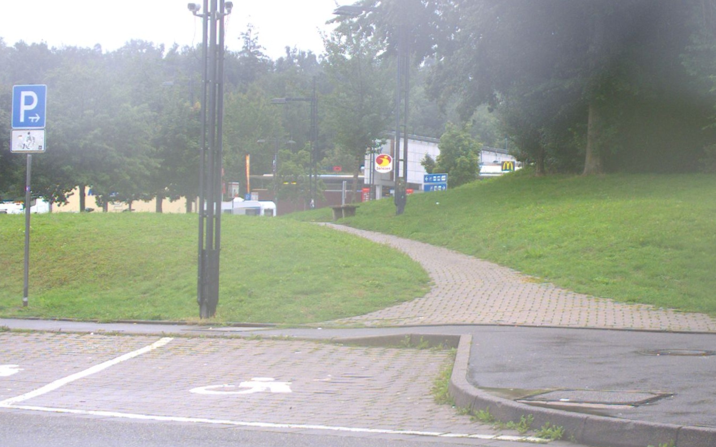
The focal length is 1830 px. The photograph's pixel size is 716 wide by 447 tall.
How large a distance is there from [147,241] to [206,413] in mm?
15191

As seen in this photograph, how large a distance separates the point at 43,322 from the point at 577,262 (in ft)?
29.3

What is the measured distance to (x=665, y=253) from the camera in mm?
28327

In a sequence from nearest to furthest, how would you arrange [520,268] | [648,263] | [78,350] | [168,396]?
[168,396] < [78,350] < [648,263] < [520,268]

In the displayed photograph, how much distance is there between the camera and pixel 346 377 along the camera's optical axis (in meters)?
16.7

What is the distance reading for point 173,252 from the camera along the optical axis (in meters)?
28.2

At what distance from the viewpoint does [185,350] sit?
19.6 metres

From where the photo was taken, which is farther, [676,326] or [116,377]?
[676,326]

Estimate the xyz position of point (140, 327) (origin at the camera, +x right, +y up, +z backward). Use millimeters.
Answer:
(-2646, -1256, -22249)

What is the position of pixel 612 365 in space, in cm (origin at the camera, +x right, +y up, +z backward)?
(222, -123, -1594)

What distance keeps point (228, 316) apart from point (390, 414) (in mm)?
9474

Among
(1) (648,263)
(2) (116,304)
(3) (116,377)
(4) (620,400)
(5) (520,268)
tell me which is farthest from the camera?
(5) (520,268)

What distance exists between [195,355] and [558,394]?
6.08 meters

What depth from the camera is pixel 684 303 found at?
22.6m

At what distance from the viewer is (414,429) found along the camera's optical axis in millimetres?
12953

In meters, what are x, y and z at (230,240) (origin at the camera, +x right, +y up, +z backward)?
(-1.99, -0.27, -28.76)

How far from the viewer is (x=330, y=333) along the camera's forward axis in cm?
2034

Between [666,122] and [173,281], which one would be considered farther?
[666,122]

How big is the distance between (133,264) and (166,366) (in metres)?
10.2

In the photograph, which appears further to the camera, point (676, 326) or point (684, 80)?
point (684, 80)

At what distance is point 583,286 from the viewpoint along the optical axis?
83.6ft

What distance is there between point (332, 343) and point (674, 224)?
1238 centimetres

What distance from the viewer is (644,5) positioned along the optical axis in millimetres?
44215
